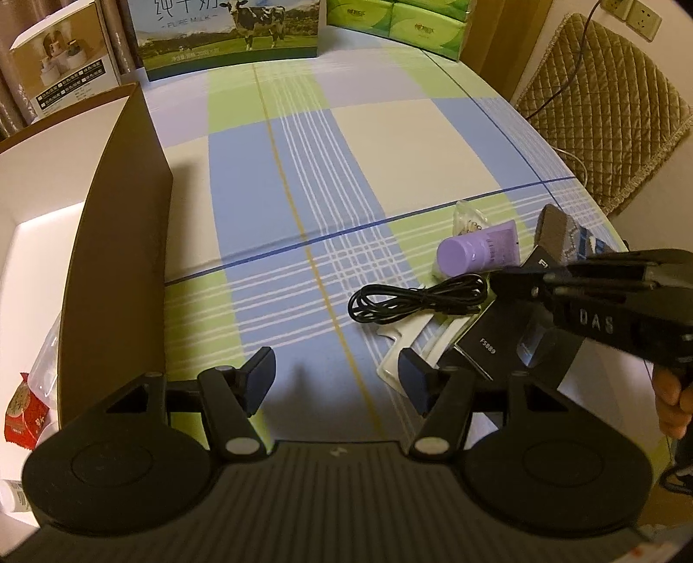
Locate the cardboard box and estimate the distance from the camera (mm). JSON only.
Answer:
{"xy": [117, 242], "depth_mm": 158}

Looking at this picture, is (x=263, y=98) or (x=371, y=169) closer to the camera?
(x=371, y=169)

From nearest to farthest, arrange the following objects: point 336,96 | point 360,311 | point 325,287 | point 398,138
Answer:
point 360,311, point 325,287, point 398,138, point 336,96

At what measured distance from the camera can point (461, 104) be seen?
15.12 inches

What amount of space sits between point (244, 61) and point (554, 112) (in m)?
0.765

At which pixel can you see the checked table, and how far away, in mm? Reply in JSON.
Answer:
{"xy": [303, 182], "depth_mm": 292}

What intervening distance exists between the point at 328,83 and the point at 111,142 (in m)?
0.313

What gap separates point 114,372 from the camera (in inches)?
5.15

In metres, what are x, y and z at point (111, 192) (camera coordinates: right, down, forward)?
(-0.135, -0.050, 0.152)

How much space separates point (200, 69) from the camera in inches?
15.09

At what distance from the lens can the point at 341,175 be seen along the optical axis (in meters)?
0.300

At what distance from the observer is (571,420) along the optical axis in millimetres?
57

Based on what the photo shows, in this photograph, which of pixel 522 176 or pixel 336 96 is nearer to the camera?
pixel 522 176

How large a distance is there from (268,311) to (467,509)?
20.8cm

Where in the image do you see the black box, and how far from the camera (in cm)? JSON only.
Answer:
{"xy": [502, 342], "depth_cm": 18.7}

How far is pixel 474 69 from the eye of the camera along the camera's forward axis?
2.230ft

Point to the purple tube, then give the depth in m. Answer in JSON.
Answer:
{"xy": [478, 253], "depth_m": 0.207}

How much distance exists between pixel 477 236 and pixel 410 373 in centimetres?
13.2

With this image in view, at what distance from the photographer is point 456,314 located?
202 mm

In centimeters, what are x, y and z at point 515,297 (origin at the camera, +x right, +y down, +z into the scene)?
(11.4, 1.4, 18.7)

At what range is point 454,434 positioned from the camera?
6.3 cm
